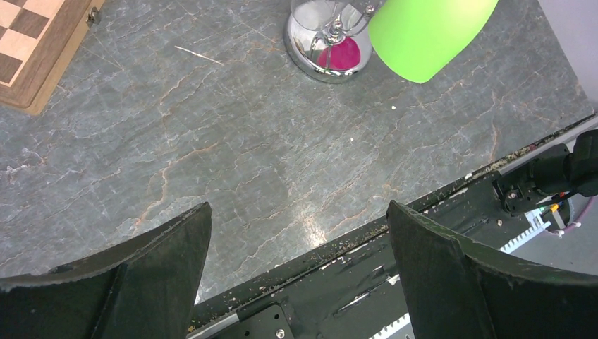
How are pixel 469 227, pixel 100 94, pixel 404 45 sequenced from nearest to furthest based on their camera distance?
1. pixel 404 45
2. pixel 100 94
3. pixel 469 227

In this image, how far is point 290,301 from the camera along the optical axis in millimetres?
396

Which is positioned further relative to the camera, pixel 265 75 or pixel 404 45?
pixel 265 75

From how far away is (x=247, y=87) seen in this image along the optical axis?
0.44 metres

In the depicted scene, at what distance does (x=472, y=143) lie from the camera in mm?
532

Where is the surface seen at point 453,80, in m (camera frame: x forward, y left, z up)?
(0.549, -0.269, 0.164)

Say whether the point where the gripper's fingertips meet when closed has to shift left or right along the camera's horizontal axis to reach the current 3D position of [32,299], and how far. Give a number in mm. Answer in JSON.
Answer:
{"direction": "left", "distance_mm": 43}

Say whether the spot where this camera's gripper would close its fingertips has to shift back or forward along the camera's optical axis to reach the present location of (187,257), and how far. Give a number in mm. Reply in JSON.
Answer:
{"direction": "back", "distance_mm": 33}

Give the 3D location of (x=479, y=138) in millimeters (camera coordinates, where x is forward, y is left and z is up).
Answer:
(539, -312, 57)

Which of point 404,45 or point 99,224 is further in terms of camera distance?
point 99,224

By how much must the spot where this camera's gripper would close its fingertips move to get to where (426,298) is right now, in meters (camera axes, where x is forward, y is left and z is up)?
(-0.046, -0.044, -0.025)

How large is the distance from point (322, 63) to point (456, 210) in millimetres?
318

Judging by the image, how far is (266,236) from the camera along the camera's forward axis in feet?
1.33

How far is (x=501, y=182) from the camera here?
1.708 feet

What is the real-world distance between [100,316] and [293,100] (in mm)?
413

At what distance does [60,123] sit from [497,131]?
0.68 m

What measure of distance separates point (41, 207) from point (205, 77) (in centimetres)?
25.0

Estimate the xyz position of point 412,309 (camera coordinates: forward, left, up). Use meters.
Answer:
(0.117, -0.042, -0.054)

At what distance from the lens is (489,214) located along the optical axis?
509mm

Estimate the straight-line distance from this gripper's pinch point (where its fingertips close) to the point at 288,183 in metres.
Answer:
0.28

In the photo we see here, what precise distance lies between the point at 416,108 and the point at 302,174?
235 mm

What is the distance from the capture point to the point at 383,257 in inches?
17.43

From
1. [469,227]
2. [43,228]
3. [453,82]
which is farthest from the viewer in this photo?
[453,82]

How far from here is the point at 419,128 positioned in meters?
0.51

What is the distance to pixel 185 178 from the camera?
0.39 m

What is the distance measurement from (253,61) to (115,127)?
8.14 inches

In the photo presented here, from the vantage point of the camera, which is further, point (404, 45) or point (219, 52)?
point (219, 52)
